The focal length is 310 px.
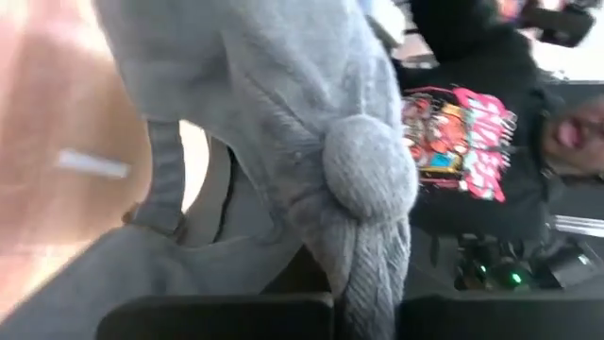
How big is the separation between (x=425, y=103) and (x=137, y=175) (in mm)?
604

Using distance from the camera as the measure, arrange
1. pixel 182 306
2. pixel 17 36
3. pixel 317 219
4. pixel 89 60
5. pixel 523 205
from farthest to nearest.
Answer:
1. pixel 523 205
2. pixel 89 60
3. pixel 17 36
4. pixel 317 219
5. pixel 182 306

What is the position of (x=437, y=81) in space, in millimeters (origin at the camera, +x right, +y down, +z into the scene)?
(294, -202, 673)

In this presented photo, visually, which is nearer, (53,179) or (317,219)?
(317,219)

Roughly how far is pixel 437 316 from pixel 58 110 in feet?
0.741

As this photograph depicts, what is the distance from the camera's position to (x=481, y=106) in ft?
2.073

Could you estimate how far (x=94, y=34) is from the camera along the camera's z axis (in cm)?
19.4

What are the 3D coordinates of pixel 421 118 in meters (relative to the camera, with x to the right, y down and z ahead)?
(0.255, -0.119, 0.664)

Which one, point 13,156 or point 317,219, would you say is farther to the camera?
point 13,156

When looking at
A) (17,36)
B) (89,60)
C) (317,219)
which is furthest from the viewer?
(89,60)

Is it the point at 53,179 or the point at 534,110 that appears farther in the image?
the point at 534,110

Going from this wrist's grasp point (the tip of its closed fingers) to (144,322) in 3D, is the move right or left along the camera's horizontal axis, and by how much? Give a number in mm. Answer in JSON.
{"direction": "left", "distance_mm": 29}

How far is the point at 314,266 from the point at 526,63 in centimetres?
80.6

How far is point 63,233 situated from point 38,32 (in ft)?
0.384

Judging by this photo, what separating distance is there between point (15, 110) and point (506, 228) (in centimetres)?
74.5

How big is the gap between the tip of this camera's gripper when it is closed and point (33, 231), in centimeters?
17.5

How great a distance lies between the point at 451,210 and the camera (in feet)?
2.133

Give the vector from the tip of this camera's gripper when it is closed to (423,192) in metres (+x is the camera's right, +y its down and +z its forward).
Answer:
(0.249, 0.023, 0.557)

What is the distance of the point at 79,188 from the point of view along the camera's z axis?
0.635ft

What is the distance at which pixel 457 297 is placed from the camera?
36 mm

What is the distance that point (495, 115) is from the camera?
0.626 metres

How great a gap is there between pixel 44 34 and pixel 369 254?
0.716ft

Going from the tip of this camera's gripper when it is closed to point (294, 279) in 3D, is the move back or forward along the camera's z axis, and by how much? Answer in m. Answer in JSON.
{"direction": "back", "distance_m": 0.046}

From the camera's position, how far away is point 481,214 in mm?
631

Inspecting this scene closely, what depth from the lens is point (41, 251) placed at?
174 mm

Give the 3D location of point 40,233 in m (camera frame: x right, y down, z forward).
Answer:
(-0.152, 0.035, 0.174)

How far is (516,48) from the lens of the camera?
0.670m
